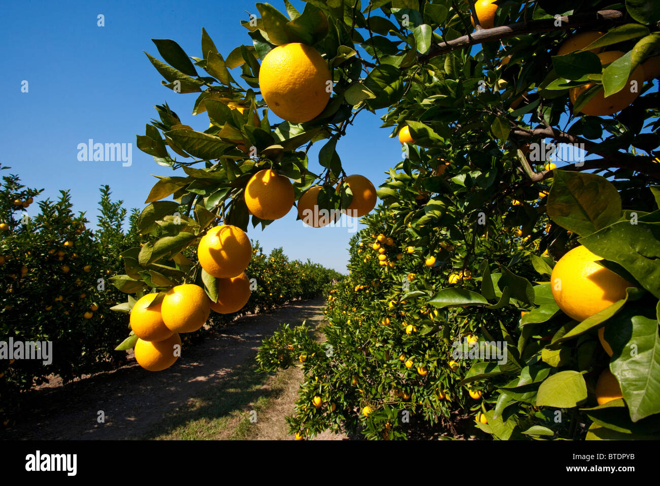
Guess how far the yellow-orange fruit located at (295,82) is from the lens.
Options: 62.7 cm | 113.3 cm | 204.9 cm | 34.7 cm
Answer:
34.7 cm
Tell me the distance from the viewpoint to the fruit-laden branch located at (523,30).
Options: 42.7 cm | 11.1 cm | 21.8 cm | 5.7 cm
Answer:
42.7 cm
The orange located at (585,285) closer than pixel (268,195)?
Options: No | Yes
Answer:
Yes
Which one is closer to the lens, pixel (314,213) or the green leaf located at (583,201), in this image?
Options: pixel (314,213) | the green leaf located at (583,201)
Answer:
the green leaf located at (583,201)
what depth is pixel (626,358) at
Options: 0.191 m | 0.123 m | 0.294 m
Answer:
0.294 m
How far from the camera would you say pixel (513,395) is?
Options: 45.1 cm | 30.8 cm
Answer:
45.1 cm
